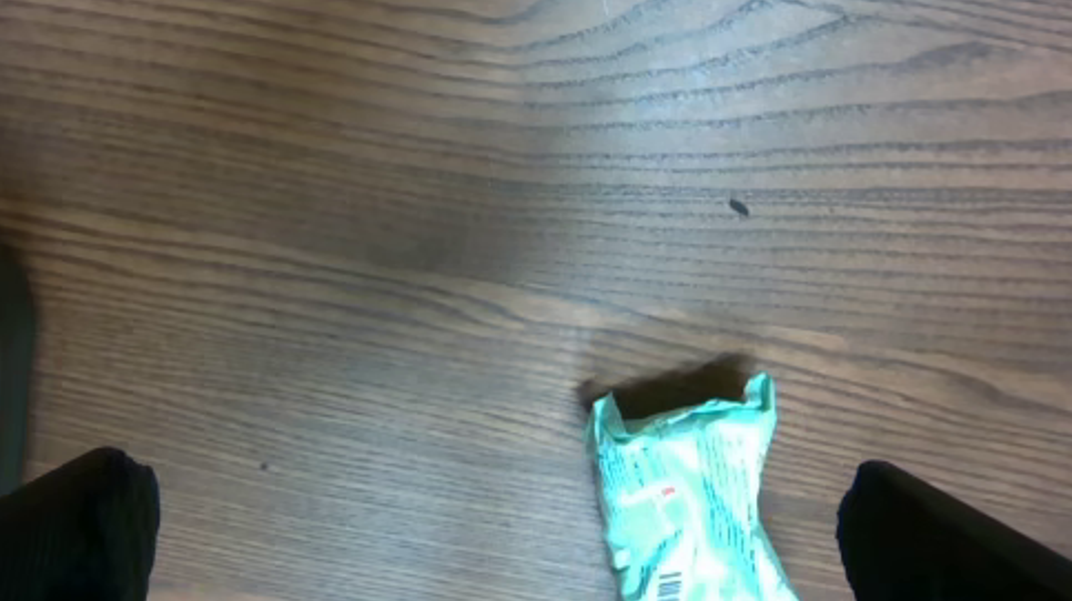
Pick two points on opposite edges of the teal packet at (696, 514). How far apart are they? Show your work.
Real span ~ 5.8 cm
Opposite edges: (607, 526), (756, 506)
Apparent span = sqrt((756 - 607)**2 + (526 - 506)**2) = 150 px
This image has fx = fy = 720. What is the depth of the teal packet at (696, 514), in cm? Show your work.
Distance from the camera = focal length * real span / apparent span = 720 * 5.8 / 150 = 27.8 cm
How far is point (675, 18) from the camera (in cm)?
25.7
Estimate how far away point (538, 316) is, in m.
0.285
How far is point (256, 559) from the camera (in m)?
0.314
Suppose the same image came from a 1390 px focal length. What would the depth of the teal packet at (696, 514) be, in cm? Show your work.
Distance from the camera = focal length * real span / apparent span = 1390 * 5.8 / 150 = 53.7 cm
